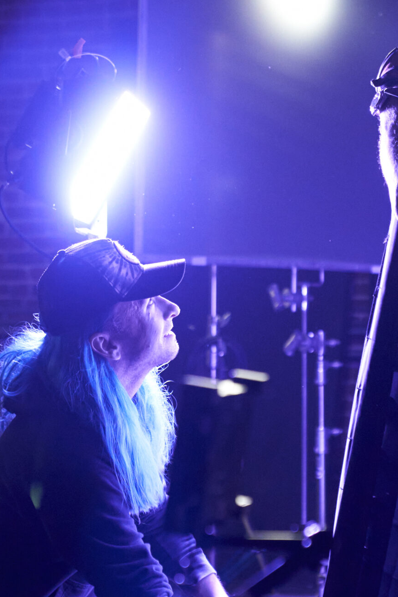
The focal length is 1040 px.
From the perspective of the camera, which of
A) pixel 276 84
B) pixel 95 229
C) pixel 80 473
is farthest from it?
pixel 276 84

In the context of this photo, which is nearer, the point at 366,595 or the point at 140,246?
the point at 366,595

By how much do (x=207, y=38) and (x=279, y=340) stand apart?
1.68 metres

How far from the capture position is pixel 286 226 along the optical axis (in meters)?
3.80

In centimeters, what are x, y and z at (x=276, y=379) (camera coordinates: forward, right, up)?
(480, 35, -37)

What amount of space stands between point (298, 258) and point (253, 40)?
30.3 inches

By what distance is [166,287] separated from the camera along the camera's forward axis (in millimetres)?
1798

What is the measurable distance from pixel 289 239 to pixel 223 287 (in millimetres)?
1041

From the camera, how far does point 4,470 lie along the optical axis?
1.60m

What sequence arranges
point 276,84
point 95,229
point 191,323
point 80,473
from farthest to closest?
point 191,323
point 276,84
point 95,229
point 80,473

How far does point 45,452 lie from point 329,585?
1.56 feet

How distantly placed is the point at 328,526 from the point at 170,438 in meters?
2.17

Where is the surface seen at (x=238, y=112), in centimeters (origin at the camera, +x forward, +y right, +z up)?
(364, 13, 63)

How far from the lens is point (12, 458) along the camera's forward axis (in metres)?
1.60

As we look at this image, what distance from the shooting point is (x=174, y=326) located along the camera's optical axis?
4729 millimetres

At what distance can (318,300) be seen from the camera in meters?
4.84

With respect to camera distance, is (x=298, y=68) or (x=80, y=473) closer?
(x=80, y=473)

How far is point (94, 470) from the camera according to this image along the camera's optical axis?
1503 millimetres

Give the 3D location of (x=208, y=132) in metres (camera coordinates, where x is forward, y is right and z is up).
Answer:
(3.54, 0.03, 0.55)

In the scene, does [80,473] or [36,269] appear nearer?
[80,473]

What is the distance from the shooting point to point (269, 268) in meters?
4.83

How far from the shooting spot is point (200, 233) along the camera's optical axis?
343 centimetres

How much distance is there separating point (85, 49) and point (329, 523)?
99.4 inches
